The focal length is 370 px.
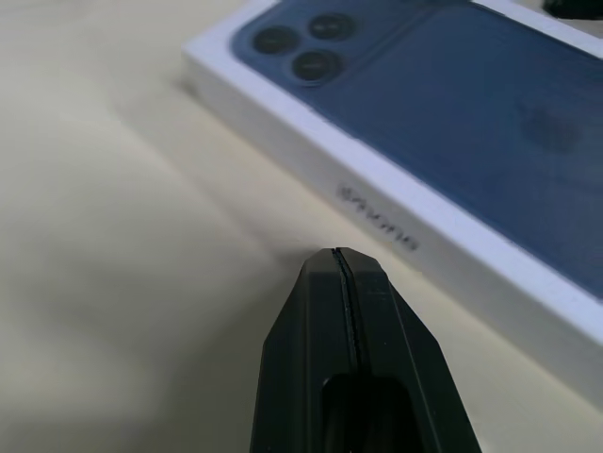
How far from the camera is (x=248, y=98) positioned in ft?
0.368

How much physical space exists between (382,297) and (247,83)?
0.257 feet

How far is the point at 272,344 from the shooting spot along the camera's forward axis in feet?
0.212

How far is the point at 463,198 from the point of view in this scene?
3.65 inches

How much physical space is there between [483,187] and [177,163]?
92mm

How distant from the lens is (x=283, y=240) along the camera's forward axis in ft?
0.358

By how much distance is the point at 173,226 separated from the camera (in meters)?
0.109

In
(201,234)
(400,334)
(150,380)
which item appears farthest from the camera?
(201,234)

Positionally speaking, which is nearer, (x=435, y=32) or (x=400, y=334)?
(x=400, y=334)

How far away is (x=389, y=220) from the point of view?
101 millimetres

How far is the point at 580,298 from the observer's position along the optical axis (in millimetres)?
82

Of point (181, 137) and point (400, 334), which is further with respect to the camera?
point (181, 137)

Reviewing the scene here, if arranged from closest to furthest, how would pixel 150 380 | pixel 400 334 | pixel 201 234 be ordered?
pixel 400 334
pixel 150 380
pixel 201 234

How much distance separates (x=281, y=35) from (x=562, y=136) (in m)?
0.089

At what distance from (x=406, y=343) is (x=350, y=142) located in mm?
58

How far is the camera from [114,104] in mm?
134

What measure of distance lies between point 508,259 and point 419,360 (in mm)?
41

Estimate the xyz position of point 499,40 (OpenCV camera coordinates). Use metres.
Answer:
(0.064, -0.061, 0.117)

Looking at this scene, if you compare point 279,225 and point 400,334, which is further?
point 279,225

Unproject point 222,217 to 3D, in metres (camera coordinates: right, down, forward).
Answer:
(-0.024, -0.003, 0.112)

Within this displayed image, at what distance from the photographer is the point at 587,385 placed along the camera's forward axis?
0.296 ft

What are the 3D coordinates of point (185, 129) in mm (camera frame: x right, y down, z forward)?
(-41, -35, 129)
